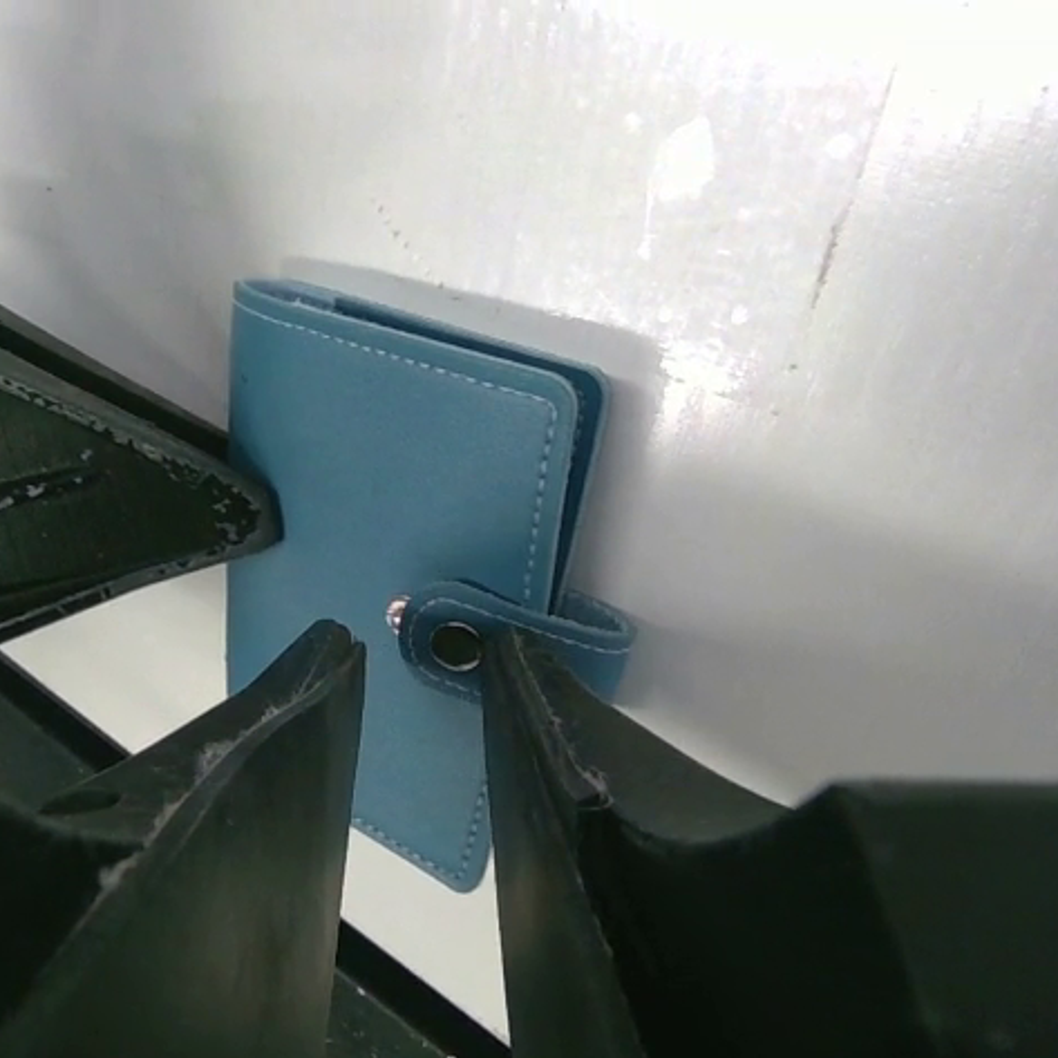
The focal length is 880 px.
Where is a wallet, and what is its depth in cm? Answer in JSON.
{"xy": [423, 448], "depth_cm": 14.6}
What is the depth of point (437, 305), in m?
0.16
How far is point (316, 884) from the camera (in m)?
0.10
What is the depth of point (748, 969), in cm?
3.7
